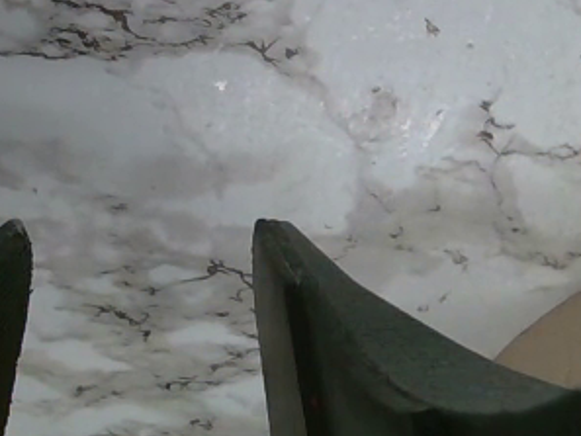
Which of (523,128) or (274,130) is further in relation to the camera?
(523,128)

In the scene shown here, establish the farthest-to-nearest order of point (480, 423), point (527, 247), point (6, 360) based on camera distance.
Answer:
point (527, 247)
point (6, 360)
point (480, 423)

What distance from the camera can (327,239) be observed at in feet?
0.77

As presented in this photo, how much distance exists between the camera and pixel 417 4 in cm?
20.6

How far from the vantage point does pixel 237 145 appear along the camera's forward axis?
0.21m

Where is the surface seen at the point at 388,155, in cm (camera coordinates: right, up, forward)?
(2.8, 1.8, 22.7)

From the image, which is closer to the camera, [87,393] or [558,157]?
[87,393]

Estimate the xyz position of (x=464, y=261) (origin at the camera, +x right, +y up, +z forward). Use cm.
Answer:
(5.5, -1.3, 25.9)

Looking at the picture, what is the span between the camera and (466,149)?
0.24 m

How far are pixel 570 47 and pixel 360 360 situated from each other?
17.8 centimetres

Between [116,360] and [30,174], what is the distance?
6.7cm

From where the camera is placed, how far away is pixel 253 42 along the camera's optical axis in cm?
19.3

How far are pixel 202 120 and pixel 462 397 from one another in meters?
0.14

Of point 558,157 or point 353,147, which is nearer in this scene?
point 353,147

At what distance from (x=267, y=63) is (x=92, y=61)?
4.5 centimetres

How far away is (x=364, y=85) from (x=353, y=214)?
4.0 cm

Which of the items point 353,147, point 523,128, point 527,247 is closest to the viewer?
point 353,147

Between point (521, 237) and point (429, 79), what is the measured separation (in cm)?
7.3

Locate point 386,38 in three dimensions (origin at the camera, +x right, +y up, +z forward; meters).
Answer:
(0.025, 0.048, 0.207)

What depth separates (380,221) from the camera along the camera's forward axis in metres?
0.24

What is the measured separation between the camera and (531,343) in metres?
0.28

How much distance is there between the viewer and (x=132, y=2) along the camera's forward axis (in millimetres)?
175

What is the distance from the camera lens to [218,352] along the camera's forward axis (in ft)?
0.79
